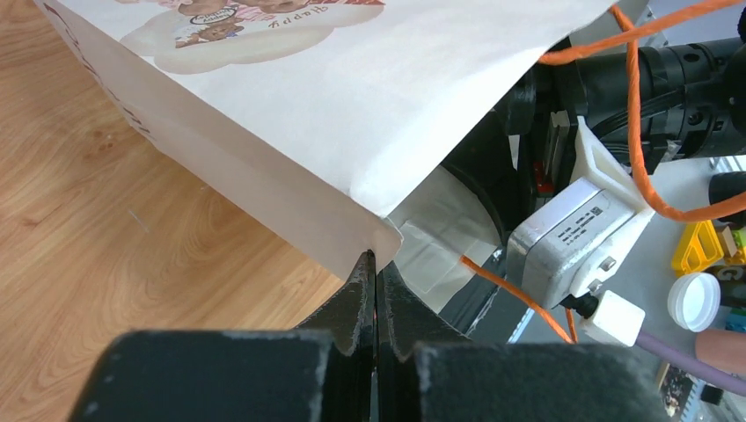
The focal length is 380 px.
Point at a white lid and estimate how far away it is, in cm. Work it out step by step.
Pixel: (695, 290)
Edges: (689, 329), (698, 272)
Apparent span = √((698 − 689)² + (329 − 272)²) = 58 px
Real span ≈ 8.9 cm
Depth = focal length × real span ÷ apparent span = 380 × 8.9 ÷ 58 = 58.3 cm
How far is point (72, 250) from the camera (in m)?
0.28
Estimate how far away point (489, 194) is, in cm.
23.9
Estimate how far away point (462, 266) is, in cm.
23.5
